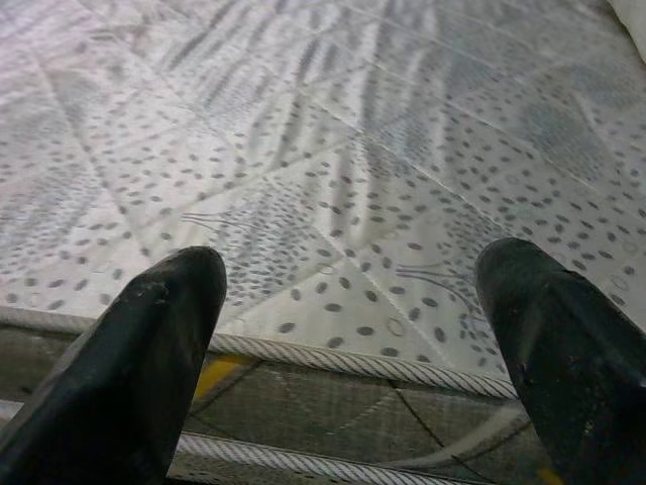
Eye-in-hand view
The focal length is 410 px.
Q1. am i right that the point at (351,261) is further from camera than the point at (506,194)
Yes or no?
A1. No

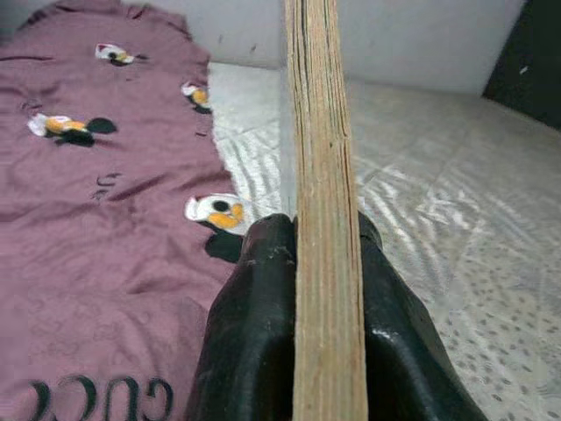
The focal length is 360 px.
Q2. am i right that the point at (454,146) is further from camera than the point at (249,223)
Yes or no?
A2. Yes

